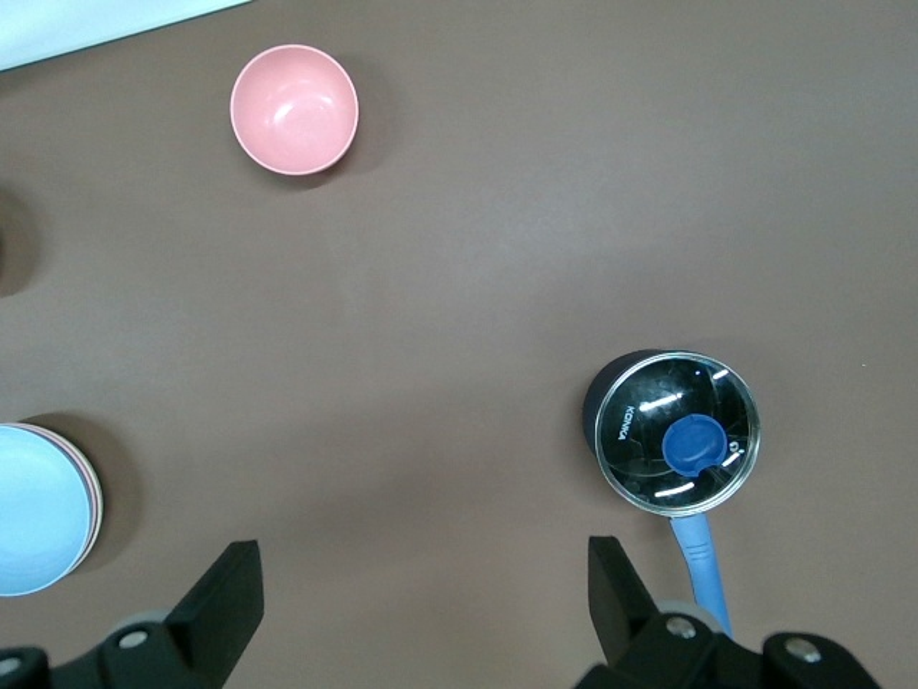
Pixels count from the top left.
**Question:** Would the pink plate at pixel (294, 108) make it through a 300 mm-wide passage?
**Answer:** Yes.

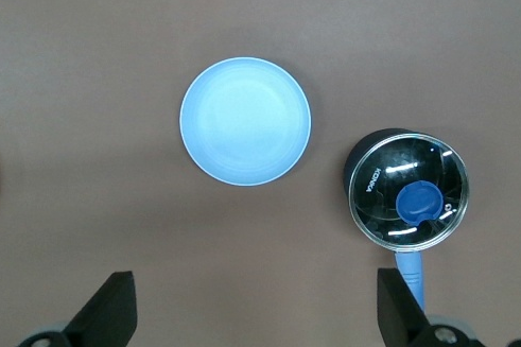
**Question:** Would the blue plate make it through a 300 mm-wide passage?
**Answer:** Yes.

